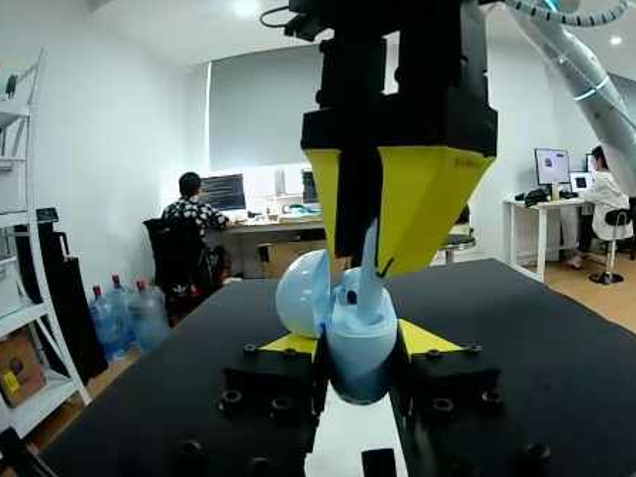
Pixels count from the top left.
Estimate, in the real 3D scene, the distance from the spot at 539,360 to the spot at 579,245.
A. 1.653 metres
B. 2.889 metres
B.
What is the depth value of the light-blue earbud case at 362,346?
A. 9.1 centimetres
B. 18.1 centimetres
A.
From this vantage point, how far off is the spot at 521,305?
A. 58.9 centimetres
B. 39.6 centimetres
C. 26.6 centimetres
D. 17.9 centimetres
B.
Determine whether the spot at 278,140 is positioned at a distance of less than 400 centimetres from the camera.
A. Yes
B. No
A.
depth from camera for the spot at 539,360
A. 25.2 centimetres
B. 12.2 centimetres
A.
